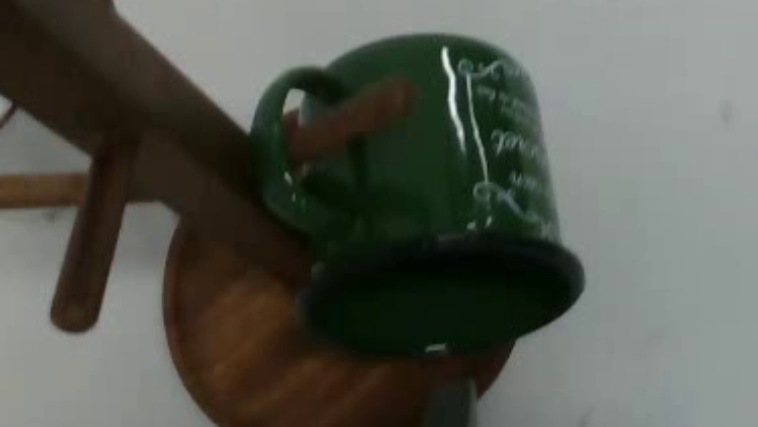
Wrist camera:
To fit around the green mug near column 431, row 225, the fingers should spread 0.081 metres.
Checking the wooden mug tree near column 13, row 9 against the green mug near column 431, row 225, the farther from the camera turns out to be the green mug.
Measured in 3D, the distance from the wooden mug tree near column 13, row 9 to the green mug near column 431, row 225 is 0.133 metres.
